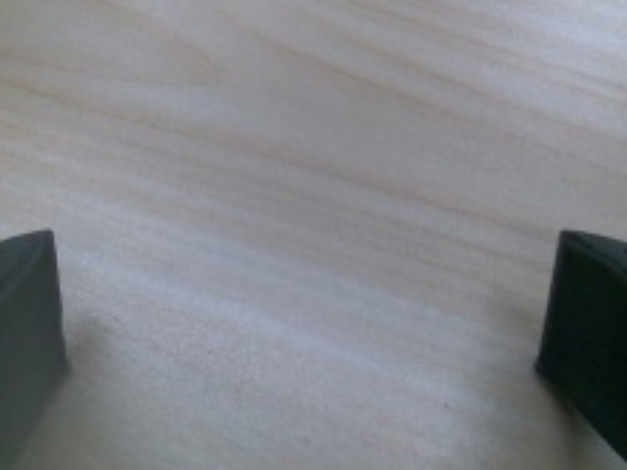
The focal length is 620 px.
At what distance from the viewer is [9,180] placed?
11.4 cm

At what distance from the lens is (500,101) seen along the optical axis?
0.132 metres

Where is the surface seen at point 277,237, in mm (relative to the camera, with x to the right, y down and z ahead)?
(-7, 1, 113)

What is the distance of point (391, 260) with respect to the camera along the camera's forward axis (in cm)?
11.3

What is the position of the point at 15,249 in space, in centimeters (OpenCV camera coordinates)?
(-4.0, 0.2, 7.9)

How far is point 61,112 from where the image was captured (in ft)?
0.400

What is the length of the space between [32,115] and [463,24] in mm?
95

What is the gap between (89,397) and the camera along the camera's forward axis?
0.317 ft

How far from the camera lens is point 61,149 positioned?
118 millimetres

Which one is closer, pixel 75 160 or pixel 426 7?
pixel 75 160

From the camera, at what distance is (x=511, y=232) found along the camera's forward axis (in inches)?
4.64

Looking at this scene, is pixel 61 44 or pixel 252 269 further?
pixel 61 44

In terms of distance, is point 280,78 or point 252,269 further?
point 280,78

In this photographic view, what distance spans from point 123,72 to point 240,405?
0.074 m

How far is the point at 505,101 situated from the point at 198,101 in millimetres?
64

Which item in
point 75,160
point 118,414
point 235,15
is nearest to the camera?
point 118,414

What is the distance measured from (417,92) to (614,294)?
0.066 metres

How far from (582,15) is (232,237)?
0.097m

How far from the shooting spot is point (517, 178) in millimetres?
124

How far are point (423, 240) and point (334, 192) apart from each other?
0.061 feet

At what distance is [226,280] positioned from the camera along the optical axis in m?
0.108

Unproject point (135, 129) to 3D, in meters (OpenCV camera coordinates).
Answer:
(-0.036, -0.021, 0.122)

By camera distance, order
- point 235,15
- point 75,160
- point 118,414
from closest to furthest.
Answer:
point 118,414, point 75,160, point 235,15
